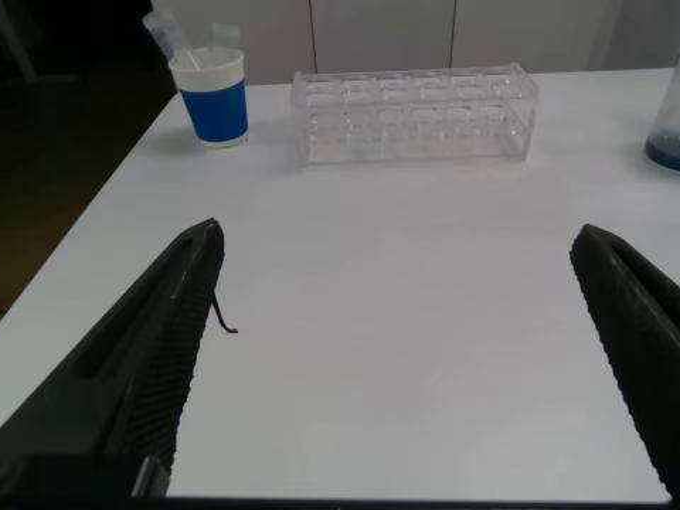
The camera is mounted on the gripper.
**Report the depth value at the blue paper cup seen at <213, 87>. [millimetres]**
It's about 470 mm away.

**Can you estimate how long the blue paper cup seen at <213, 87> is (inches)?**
About 4.2 in, I think.

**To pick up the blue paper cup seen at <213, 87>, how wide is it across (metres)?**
Something like 0.066 m.

